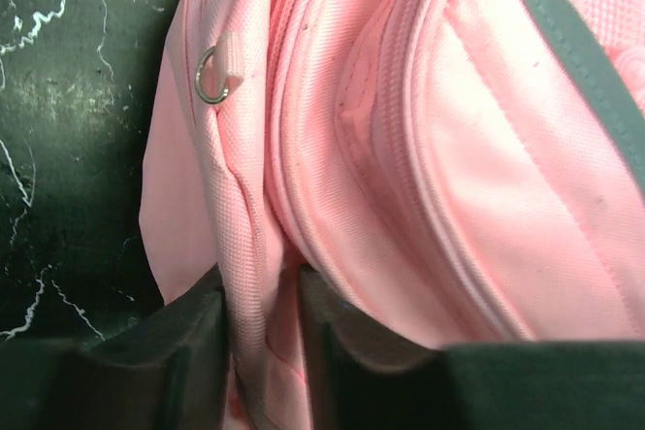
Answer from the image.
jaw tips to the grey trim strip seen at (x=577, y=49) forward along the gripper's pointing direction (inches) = 1
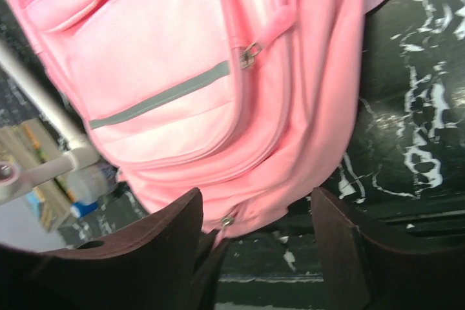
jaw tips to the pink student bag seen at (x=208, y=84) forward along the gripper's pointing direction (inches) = 4
